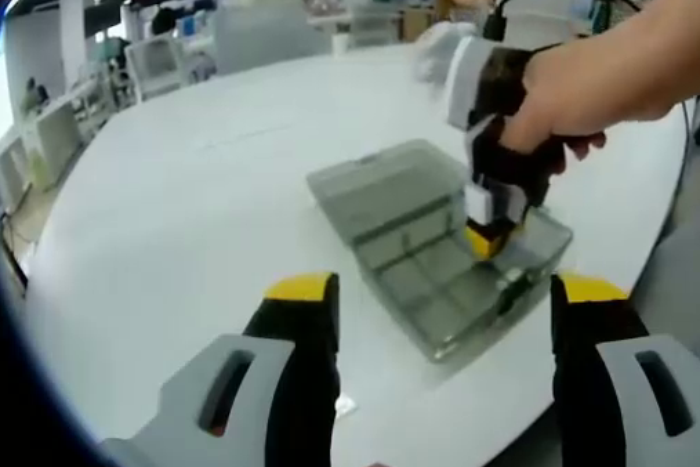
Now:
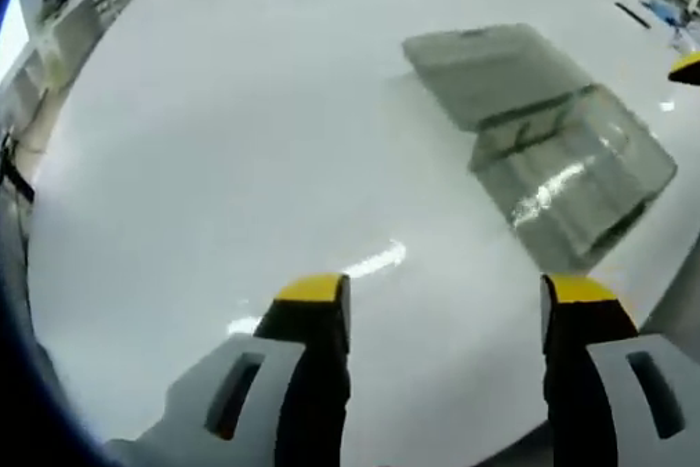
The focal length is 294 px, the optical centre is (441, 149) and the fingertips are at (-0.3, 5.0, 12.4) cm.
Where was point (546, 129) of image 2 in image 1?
[437, 230]
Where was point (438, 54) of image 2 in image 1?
[338, 183]
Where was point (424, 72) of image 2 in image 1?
[325, 202]
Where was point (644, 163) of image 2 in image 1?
[538, 237]
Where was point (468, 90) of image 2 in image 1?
[361, 210]
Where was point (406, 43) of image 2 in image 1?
[310, 178]
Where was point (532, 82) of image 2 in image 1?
[425, 191]
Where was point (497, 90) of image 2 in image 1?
[388, 204]
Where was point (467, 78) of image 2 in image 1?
[363, 199]
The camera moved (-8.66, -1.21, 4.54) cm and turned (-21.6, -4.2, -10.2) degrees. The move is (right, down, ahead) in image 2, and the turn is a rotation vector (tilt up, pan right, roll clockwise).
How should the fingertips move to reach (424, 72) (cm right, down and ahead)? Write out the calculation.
Same point in image 1: (325, 202)
Lens distortion: too large to triangulate
Estimated depth ≈ 23.7 cm
Right of the camera ≈ -1.4 cm
Down from the camera ≈ -6.4 cm
From the fingertips = (right, down, depth) - fingertips = (-1.4, -6.4, 23.7) - (-0.3, 5.0, 12.4) = (-1.1, -11.4, 11.3) cm
If I closed now, would that point be between the fingertips? no
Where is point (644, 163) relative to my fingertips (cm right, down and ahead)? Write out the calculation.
Same point in image 1: (538, 237)
Lens distortion: too large to triangulate
Estimated depth ≈ 23.6 cm
Right of the camera ≈ 19.7 cm
Down from the camera ≈ 1.3 cm
From the fingertips = (right, down, depth) - fingertips = (19.7, 1.3, 23.6) - (-0.3, 5.0, 12.4) = (20.0, -3.7, 11.2) cm
If I closed now, would that point be between the fingertips? no
